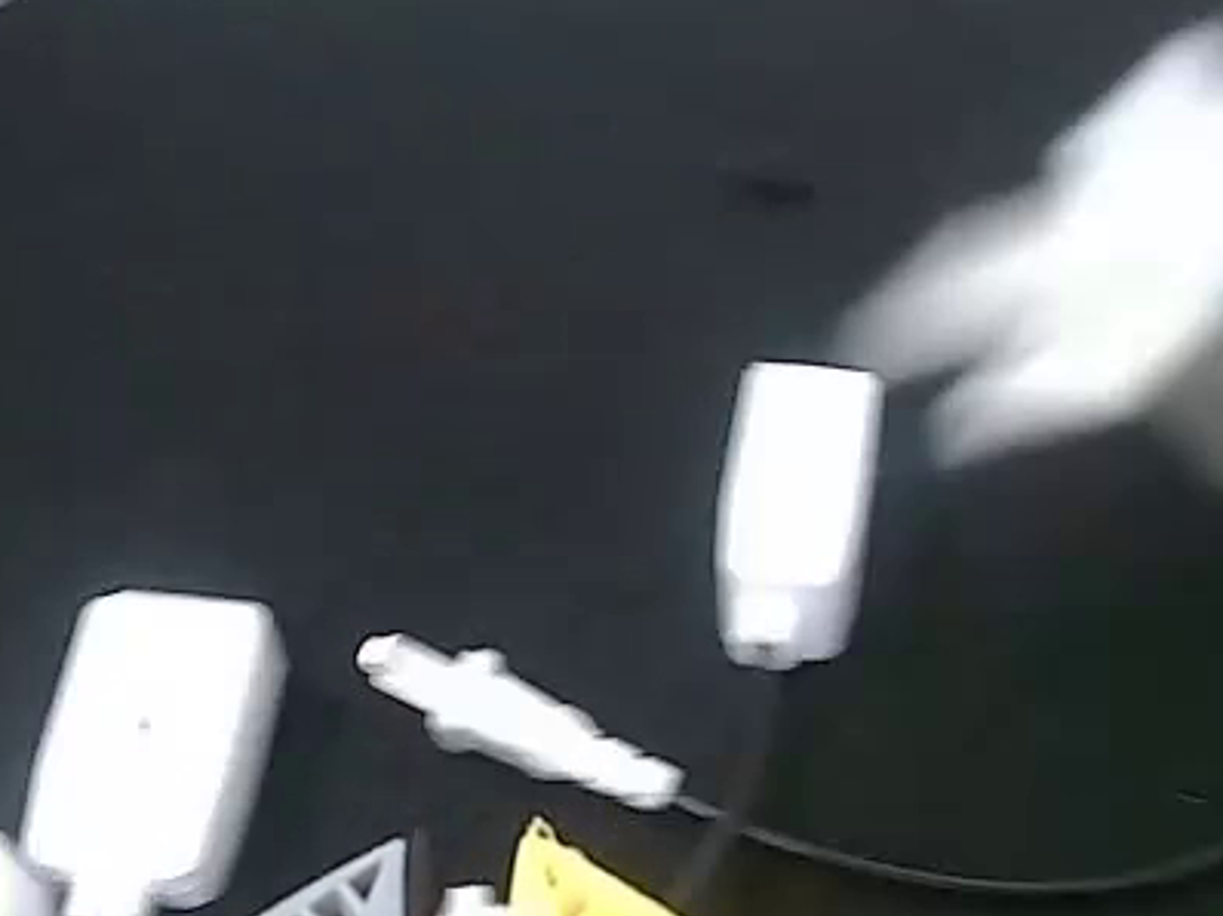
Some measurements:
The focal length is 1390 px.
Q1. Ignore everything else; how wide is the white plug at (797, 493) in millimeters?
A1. 25

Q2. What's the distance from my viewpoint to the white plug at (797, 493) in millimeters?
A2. 249

